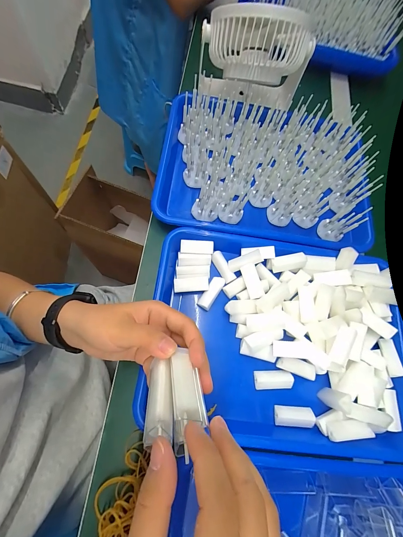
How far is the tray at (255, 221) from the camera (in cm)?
38.6
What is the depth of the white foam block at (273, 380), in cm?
30.0
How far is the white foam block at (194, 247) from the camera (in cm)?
34.1
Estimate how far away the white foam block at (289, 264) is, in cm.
33.7
